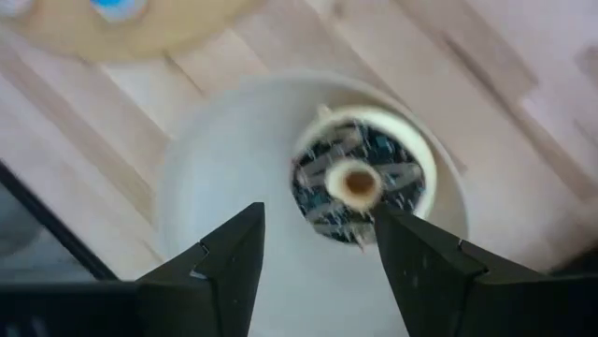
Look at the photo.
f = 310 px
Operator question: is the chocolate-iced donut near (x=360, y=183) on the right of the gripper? Yep.
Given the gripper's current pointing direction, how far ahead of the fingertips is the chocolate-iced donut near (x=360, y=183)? 2.3 inches.
